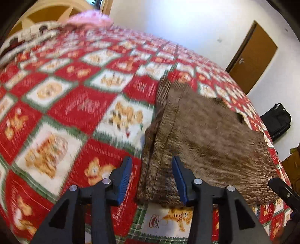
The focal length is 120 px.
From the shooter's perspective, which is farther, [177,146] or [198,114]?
[198,114]

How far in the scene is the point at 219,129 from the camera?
209 millimetres

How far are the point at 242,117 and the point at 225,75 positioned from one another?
66.9 centimetres

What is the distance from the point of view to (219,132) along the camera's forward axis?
8.02 inches

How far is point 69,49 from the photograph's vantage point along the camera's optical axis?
27.0 cm

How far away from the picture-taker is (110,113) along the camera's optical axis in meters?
0.158

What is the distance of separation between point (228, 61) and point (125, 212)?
2687 millimetres

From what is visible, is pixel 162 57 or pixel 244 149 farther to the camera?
pixel 162 57

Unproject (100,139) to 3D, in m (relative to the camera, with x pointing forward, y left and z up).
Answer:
(0.130, 0.061, -0.012)

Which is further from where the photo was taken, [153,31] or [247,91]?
[247,91]

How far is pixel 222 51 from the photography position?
156.5cm

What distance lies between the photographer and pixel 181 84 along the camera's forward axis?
0.246 metres

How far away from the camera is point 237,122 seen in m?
0.261

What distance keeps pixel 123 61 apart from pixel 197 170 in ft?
1.094

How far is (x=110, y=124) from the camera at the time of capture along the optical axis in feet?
0.479

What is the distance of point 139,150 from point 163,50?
0.600m

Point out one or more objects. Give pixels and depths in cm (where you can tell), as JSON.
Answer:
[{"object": "brown door", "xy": [251, 58]}, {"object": "bedspread", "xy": [66, 97], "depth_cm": 14.7}, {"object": "black bag", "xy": [277, 120]}]

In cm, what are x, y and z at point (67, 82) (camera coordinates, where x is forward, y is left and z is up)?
(16.8, 16.3, 9.0)
